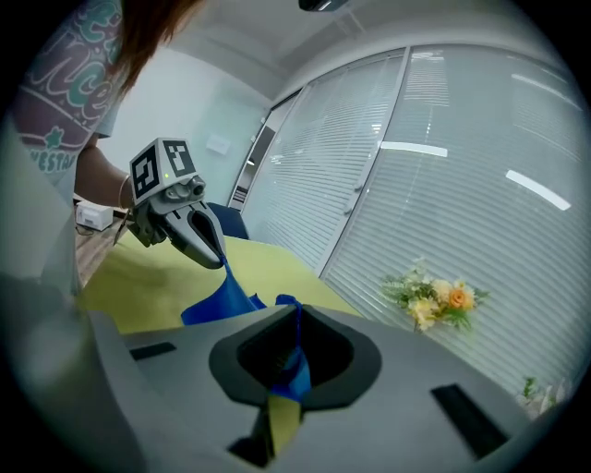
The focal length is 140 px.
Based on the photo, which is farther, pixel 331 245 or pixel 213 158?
pixel 213 158

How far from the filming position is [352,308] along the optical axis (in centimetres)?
38.4

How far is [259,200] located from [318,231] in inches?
28.38

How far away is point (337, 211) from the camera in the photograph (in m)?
0.539

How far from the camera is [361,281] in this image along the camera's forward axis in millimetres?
414

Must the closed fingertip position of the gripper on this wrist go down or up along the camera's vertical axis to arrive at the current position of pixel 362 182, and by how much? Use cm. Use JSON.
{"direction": "up", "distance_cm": 24.5}

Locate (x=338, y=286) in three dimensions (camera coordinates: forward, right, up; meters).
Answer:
(0.468, 0.144, -0.187)

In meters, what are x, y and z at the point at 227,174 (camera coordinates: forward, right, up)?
(1.856, -1.052, 0.905)

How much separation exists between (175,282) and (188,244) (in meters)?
0.111

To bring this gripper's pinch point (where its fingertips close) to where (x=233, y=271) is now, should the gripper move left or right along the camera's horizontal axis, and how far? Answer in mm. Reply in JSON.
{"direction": "left", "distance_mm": 153}

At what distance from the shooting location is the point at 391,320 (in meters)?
0.317

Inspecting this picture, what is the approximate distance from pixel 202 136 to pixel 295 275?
7.294 ft

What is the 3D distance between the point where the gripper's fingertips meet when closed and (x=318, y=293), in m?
0.319

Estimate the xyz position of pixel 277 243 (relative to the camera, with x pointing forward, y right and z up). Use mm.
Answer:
(790, -118, -51)

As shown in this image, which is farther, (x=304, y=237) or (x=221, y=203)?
(x=221, y=203)

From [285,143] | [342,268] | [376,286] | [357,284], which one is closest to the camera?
[376,286]

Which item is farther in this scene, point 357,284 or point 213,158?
point 213,158

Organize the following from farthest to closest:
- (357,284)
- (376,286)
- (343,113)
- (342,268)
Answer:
1. (343,113)
2. (342,268)
3. (357,284)
4. (376,286)

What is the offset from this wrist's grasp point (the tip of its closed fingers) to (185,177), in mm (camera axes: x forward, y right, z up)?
(42, -144, 129)

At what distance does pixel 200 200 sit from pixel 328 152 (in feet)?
2.177

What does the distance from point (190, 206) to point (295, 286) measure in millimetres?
316

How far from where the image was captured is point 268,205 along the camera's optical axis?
0.976 m

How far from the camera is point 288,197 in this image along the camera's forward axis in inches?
32.08

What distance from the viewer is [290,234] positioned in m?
0.724

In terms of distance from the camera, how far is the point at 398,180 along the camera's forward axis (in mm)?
383

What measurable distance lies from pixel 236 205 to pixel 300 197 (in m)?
1.768

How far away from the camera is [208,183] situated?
5.753 feet
